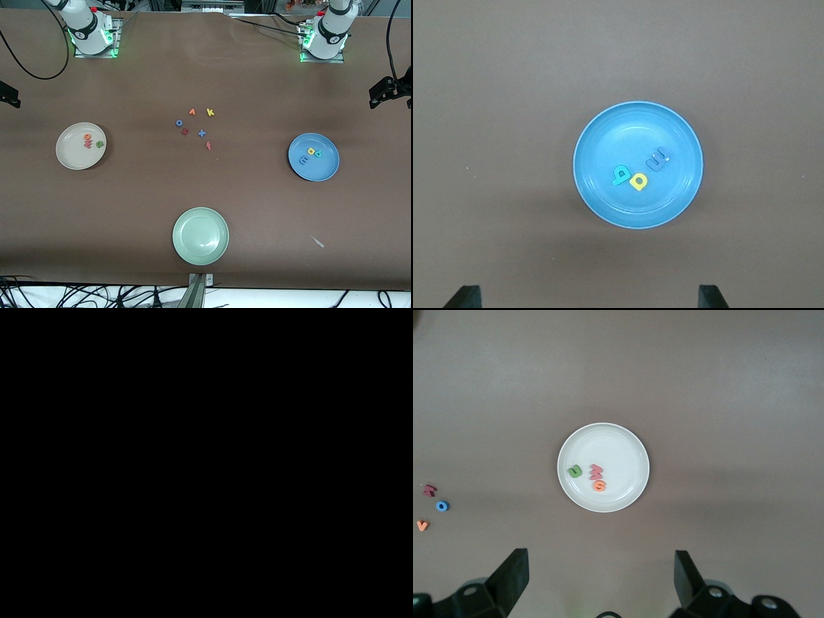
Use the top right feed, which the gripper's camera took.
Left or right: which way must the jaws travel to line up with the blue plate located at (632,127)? right
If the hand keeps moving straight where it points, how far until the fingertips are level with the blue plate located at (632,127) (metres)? 0.415
